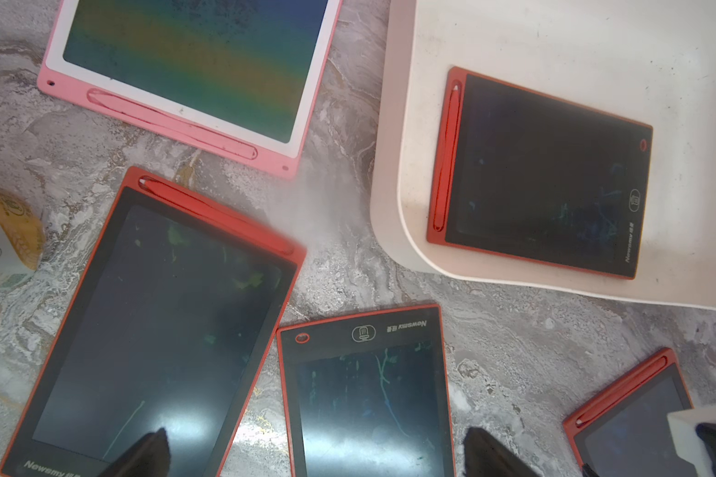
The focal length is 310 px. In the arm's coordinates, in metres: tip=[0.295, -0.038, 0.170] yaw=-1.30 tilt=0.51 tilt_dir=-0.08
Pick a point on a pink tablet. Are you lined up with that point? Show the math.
Pink tablet: at (207, 71)
Spot straight below the gripper: (279, 339)
Gap right in the picture ~ -0.053 m
Gap up in the picture ~ 0.193 m
Picture right, in the arm's axes = (cos(yaw), sin(yaw)) = (cos(-1.30), sin(-1.30)) = (0.267, -0.964)
Picture up, in the arm's axes = (-sin(yaw), cos(yaw)) = (0.964, 0.267)
Move = gap right * picture right + gap up * picture up = -0.053 * (0.267, -0.964) + 0.193 * (0.964, 0.267) = (0.172, 0.103) m
New position = tip + move = (0.295, -0.038) + (0.172, 0.103) = (0.467, 0.065) m
Length of the move = sqrt(0.172**2 + 0.103**2) = 0.200 m
Lined up (within 0.02 m)? 0.200 >= 0.02, so no
